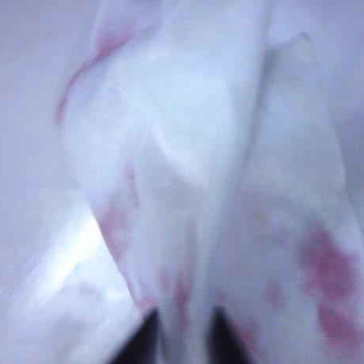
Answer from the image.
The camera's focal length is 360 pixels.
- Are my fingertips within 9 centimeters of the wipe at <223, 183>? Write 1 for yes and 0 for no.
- 1
